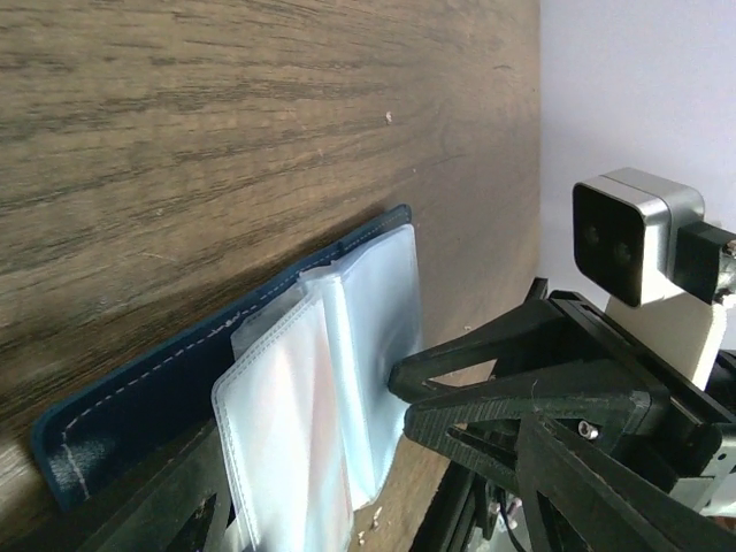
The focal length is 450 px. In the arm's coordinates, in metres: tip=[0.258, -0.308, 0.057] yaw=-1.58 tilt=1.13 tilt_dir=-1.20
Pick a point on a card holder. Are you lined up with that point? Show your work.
Card holder: pixel (311, 419)
Spot straight below the gripper: (268, 420)
Gap right in the picture ~ 0.021 m
Gap up in the picture ~ -0.009 m
Picture right, in the arm's axes = (cos(yaw), sin(yaw)) = (cos(-1.58), sin(-1.58)) = (-0.009, -1.000)
Picture up, in the arm's axes = (-sin(yaw), cos(yaw)) = (1.000, -0.009)
Move = gap right * picture right + gap up * picture up = 0.021 * (-0.009, -1.000) + (-0.009) * (1.000, -0.009) = (-0.009, -0.021) m
Goal = tip + move = (0.258, -0.308) + (-0.009, -0.021) = (0.249, -0.329) m
Distance to move = sqrt((-0.009)**2 + (-0.021)**2) = 0.023 m
Lined up (within 0.02 m)? 0.023 >= 0.02, so no
